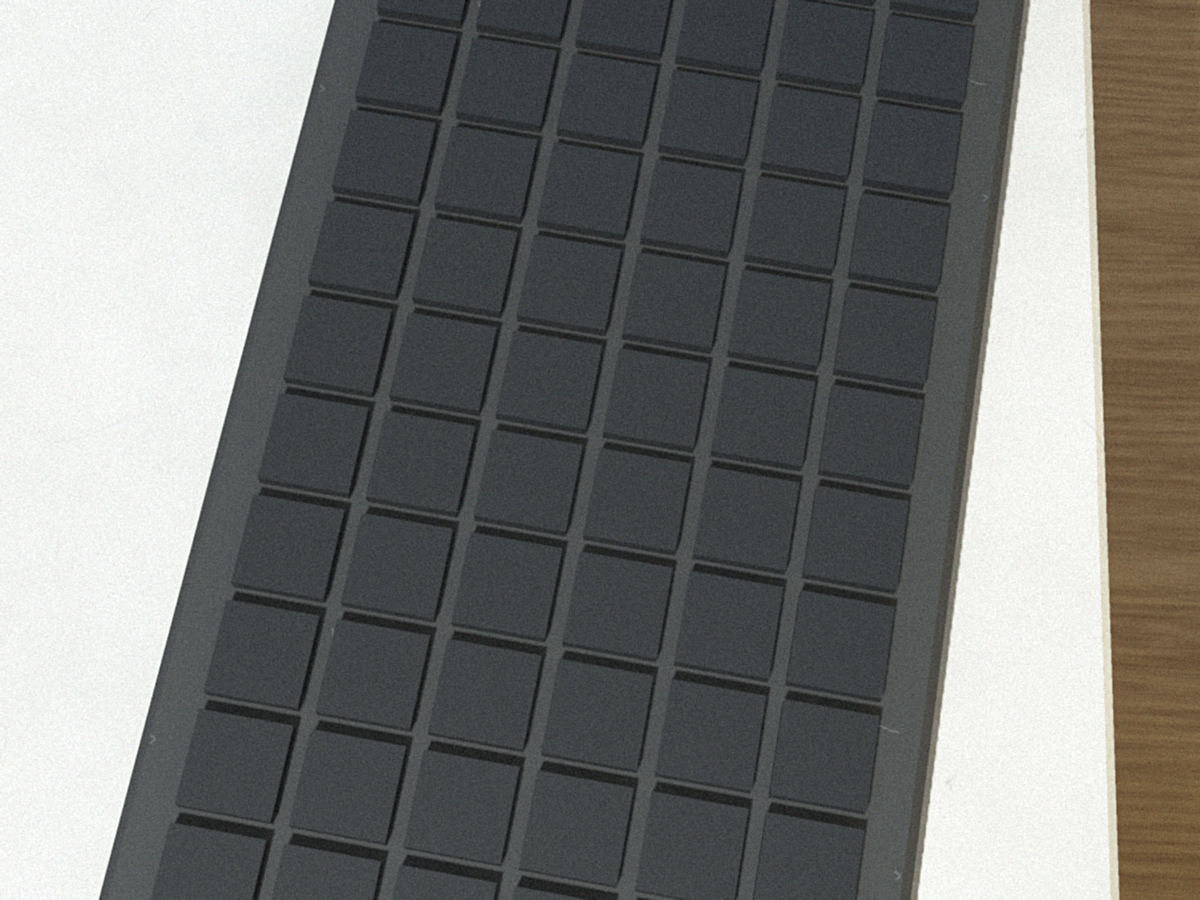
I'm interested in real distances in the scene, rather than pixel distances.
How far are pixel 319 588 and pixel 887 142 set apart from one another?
131mm

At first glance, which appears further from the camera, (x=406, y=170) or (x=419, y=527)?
(x=406, y=170)

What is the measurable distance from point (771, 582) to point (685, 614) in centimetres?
1.7

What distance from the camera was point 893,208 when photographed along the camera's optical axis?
1.175 ft

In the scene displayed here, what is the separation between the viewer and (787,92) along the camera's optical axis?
1.201ft

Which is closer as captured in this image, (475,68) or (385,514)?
(385,514)

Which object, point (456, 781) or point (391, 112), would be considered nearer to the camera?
point (456, 781)

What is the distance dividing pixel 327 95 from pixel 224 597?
0.098 meters

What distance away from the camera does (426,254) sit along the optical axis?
0.354m

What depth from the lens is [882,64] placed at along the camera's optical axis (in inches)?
14.49

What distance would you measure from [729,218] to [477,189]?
1.81 inches

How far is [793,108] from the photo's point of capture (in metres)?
0.365

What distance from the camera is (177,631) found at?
0.334m

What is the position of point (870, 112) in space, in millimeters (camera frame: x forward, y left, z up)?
(368, -50, 63)

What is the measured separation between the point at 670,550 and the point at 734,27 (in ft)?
0.338

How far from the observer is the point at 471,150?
0.362 meters

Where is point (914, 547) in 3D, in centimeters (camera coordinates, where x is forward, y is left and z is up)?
(34.0, -5.4, -1.7)

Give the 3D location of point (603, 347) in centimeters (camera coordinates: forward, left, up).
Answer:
(35.2, -0.1, 1.8)

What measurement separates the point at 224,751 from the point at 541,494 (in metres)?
0.068

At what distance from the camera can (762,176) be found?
1.192 ft

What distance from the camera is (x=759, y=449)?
13.48 inches
